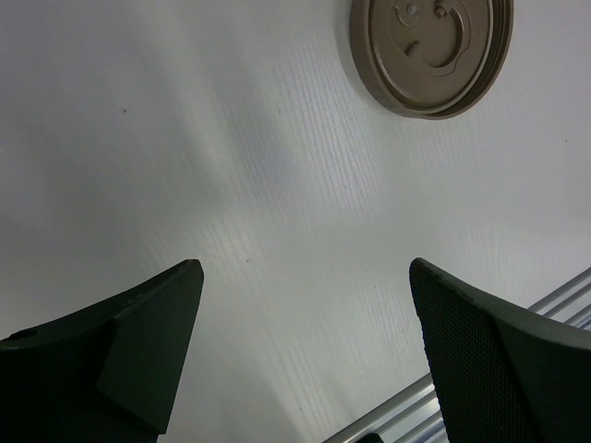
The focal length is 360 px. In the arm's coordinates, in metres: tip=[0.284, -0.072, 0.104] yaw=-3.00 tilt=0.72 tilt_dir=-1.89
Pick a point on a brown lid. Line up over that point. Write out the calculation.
Brown lid: pixel (429, 55)
Where the gripper would land: (254, 221)
Gap right in the image ≈ 0.122 m
Gap up in the image ≈ 0.104 m
Image right, in the arm's axes = (cos(yaw), sin(yaw)) = (cos(-3.00), sin(-3.00)) = (-0.990, -0.141)
Image up, in the arm's axes = (-sin(yaw), cos(yaw)) = (0.141, -0.990)
Move = gap right × image right + gap up × image up = 0.122 × (-0.990, -0.141) + 0.104 × (0.141, -0.990) = (-0.106, -0.120) m
Target = tip + move = (0.284, -0.072) + (-0.106, -0.120) = (0.178, -0.192) m
Distance to move = √((-0.106)² + (-0.120)²) = 0.160 m
Lined up to begin with (within 0.02 m)? 0.160 ≥ 0.02, so no
